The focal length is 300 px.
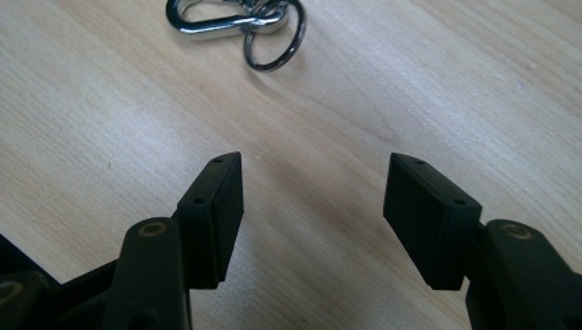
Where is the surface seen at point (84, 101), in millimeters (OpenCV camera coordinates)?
(-87, -27, 125)

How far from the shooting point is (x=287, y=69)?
12.2 centimetres

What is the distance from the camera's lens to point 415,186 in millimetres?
81

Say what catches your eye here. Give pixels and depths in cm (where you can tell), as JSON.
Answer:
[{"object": "silver carabiner clip", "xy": [227, 17], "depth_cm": 11.6}, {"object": "key ring", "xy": [275, 41]}]

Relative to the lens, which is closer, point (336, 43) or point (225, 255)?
point (225, 255)

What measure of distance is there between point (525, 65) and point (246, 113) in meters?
0.113

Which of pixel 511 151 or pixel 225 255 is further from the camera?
pixel 511 151

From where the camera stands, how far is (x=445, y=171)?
0.390ft

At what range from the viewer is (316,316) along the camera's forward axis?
0.120 meters

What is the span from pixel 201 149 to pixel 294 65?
0.051 metres

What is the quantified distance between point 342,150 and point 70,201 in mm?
116

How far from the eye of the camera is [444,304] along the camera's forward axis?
0.118 metres

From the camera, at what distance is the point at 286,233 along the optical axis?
12.1 cm

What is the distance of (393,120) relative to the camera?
12.0 cm

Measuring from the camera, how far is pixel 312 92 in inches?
4.78

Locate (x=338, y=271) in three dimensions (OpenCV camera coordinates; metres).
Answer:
(0.019, 0.043, 0.120)

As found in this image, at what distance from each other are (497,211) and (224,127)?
0.115 m

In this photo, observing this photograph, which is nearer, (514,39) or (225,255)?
(225,255)
